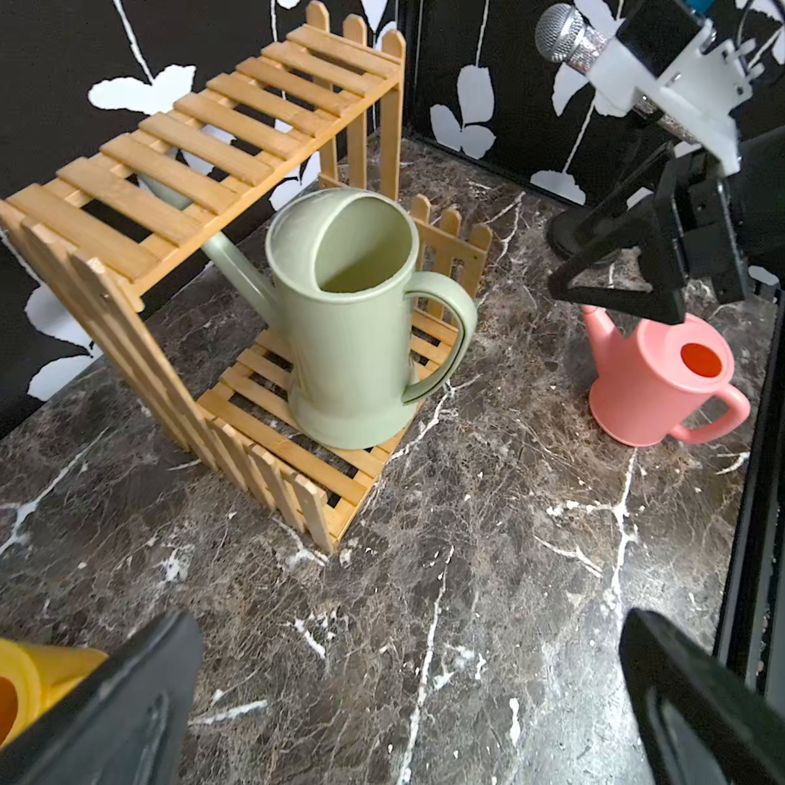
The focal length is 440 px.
The arm brings its fingertips to the pale green watering can located at (341, 238) by translating the gripper 5 centimetres to the left, 2 centimetres up and 31 centimetres forward.
